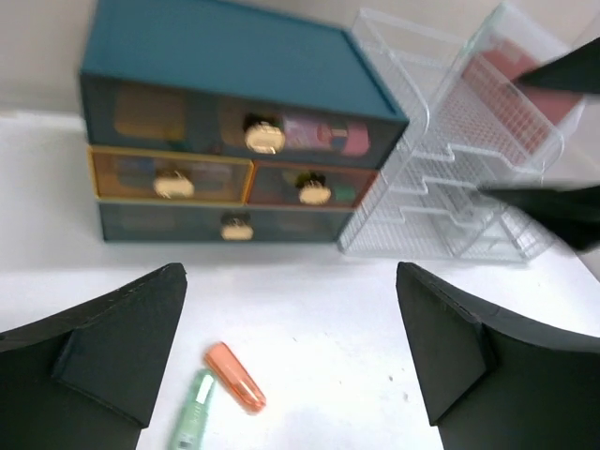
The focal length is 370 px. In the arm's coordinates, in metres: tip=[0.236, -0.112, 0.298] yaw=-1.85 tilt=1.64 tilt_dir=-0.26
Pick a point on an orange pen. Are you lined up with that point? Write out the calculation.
Orange pen: at (219, 358)
Going straight down, the gripper lands at: (207, 444)
Error right in the image ≈ -0.002 m
Error up in the image ≈ 0.080 m
Image right, in the arm's axes = (cos(yaw), sin(yaw)) = (cos(-1.85), sin(-1.85)) = (-0.276, -0.961)
Image up, in the arm's axes = (-sin(yaw), cos(yaw)) = (0.961, -0.276)
Move = error right × image right + error up × image up = -0.002 × (-0.276, -0.961) + 0.080 × (0.961, -0.276) = (0.077, -0.020) m
Goal = tip + move = (0.236, -0.112) + (0.077, -0.020) = (0.313, -0.132) m
Length of the move = √(0.077² + (-0.020)²) = 0.080 m
Lined up (within 0.02 m)? 0.080 ≥ 0.02, so no
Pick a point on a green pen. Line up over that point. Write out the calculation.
Green pen: at (188, 433)
Going straight down, the gripper lands at: (207, 444)
Error right in the image ≈ -0.020 m
Error up in the image ≈ 0.005 m
Image right, in the arm's axes = (cos(yaw), sin(yaw)) = (cos(-1.85), sin(-1.85)) = (-0.276, -0.961)
Image up, in the arm's axes = (-sin(yaw), cos(yaw)) = (0.961, -0.276)
Move = error right × image right + error up × image up = -0.020 × (-0.276, -0.961) + 0.005 × (0.961, -0.276) = (0.010, 0.018) m
Goal = tip + move = (0.236, -0.112) + (0.010, 0.018) = (0.246, -0.094) m
Length of the move = √(0.010² + 0.018²) = 0.021 m
Lined up before the move (within 0.02 m)? 0.021 ≥ 0.02, so no
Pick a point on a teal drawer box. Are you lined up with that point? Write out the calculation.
Teal drawer box: at (213, 77)
Going straight down, the gripper lands at: (207, 444)
Error right in the image ≈ -0.065 m
Error up in the image ≈ 0.253 m
Image right, in the arm's axes = (cos(yaw), sin(yaw)) = (cos(-1.85), sin(-1.85)) = (-0.276, -0.961)
Image up, in the arm's axes = (-sin(yaw), cos(yaw)) = (0.961, -0.276)
Move = error right × image right + error up × image up = -0.065 × (-0.276, -0.961) + 0.253 × (0.961, -0.276) = (0.261, -0.007) m
Goal = tip + move = (0.236, -0.112) + (0.261, -0.007) = (0.497, -0.119) m
Length of the move = √(0.261² + (-0.007)²) = 0.261 m
Lined up (within 0.02 m)? 0.261 ≥ 0.02, so no
